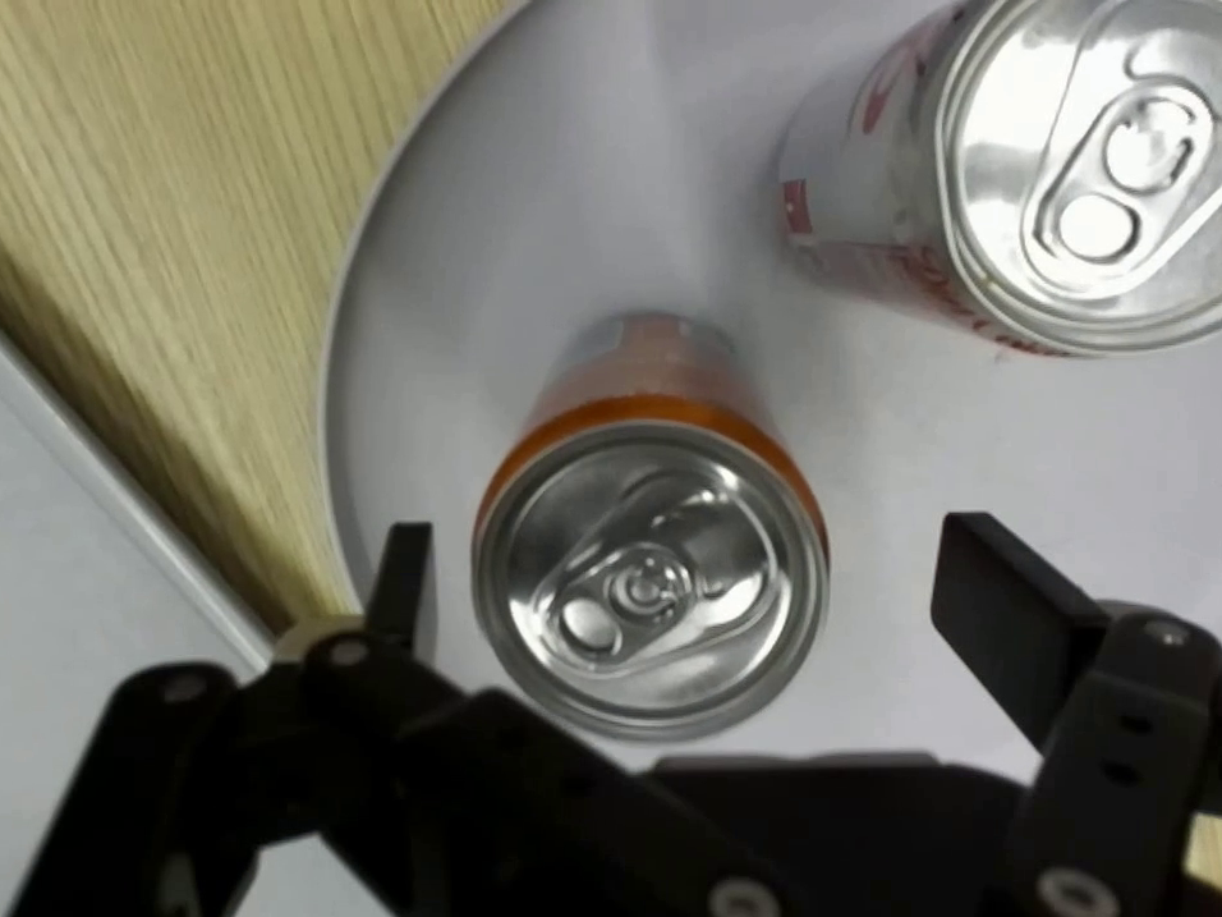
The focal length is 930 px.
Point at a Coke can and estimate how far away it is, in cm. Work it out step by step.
Location: (647, 522)
Endpoints: (481, 626), (788, 455)
Apparent size = √((788 - 481)² + (626 - 455)²) = 351 px
Real size ≈ 5.5 cm
Depth = focal length · real size / apparent size = 930 · 5.5 / 351 = 14.6 cm
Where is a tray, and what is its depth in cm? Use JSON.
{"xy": [573, 206], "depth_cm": 22.9}
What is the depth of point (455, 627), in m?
0.26
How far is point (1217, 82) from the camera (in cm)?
11.7
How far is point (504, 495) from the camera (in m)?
0.15
